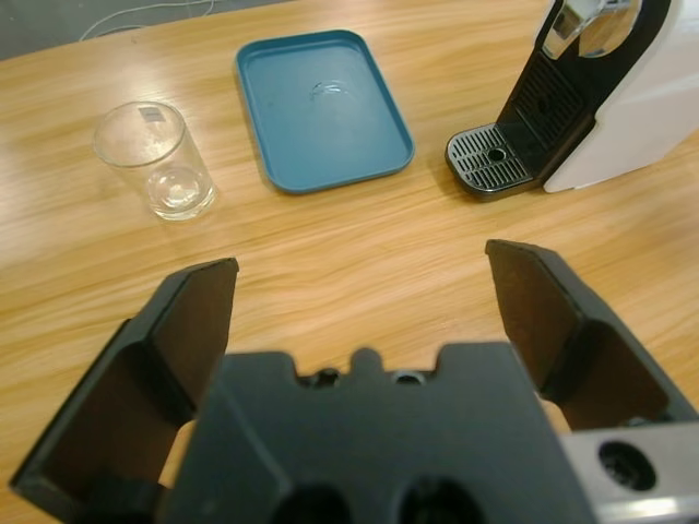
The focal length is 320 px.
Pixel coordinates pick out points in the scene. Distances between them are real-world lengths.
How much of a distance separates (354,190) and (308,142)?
0.266 ft

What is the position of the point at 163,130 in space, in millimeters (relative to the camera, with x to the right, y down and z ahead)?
(-176, -138, 293)

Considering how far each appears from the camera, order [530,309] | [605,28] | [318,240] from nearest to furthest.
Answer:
[530,309] → [605,28] → [318,240]

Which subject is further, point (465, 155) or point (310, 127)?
point (310, 127)

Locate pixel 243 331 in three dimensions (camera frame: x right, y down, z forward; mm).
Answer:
(-103, 44, 292)

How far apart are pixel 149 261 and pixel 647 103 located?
458 millimetres

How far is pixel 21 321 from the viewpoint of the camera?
0.282 m

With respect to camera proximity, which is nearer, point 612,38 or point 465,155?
point 612,38

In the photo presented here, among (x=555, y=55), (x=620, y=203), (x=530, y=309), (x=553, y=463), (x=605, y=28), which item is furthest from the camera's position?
(x=620, y=203)

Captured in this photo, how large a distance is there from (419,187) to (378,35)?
0.839 feet

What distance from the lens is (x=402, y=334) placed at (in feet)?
0.984

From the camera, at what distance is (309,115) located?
38.6cm

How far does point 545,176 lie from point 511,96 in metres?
0.089

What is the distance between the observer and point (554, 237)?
34.8cm

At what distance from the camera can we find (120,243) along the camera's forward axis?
1.032ft

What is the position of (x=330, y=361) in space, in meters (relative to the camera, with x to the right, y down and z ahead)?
(-0.024, 0.070, 0.287)

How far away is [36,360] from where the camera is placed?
0.272 metres

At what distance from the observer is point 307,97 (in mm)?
395

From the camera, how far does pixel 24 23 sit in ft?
4.950

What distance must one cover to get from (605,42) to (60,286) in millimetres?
488

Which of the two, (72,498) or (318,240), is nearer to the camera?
(72,498)

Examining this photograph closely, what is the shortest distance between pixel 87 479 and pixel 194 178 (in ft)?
0.974

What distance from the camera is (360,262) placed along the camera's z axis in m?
0.324
